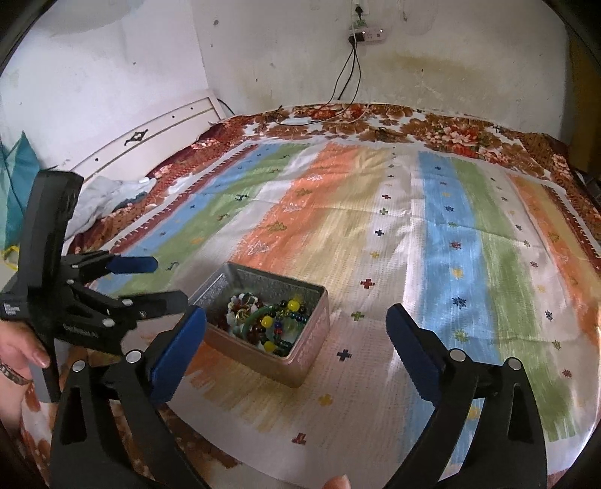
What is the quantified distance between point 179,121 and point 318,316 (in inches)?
50.36

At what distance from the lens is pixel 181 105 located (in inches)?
39.32

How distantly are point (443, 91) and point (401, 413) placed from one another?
3.880ft

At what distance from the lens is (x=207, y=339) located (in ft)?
0.808

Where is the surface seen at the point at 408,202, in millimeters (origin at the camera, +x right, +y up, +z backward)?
(224, 90, -432)

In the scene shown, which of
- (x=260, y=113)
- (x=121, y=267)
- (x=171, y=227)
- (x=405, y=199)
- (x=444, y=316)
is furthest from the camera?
(x=260, y=113)

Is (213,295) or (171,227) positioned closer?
(213,295)

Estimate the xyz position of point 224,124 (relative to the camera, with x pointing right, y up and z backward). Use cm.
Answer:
(-42.0, 67.8, -111.4)

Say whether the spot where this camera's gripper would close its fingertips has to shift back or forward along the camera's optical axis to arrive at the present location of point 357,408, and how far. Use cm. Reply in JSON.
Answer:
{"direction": "forward", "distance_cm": 4.7}

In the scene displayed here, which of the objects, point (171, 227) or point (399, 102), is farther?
point (399, 102)

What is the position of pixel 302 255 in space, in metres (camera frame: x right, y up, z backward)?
(0.004, -0.014, -0.373)

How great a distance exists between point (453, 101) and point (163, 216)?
1.254 m

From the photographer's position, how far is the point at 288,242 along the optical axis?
1.319 ft

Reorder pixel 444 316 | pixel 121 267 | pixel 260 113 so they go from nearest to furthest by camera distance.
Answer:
pixel 121 267 < pixel 444 316 < pixel 260 113

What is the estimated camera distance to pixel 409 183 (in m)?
0.491

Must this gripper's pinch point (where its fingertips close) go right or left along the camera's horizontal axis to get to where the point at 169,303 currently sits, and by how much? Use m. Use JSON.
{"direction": "left", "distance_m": 0.092}

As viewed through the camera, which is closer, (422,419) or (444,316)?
(422,419)

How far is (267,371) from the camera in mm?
204

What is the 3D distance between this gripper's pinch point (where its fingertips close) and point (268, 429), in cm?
13.6

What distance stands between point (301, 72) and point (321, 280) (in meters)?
1.124

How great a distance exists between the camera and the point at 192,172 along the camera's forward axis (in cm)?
77.2

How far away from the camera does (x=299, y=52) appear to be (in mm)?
863

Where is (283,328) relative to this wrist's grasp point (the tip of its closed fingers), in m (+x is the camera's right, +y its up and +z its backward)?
(-0.020, -0.058, -0.126)

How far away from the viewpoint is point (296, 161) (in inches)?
26.58

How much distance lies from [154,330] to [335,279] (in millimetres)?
274

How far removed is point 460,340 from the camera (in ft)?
0.704

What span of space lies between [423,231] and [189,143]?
1.197 m
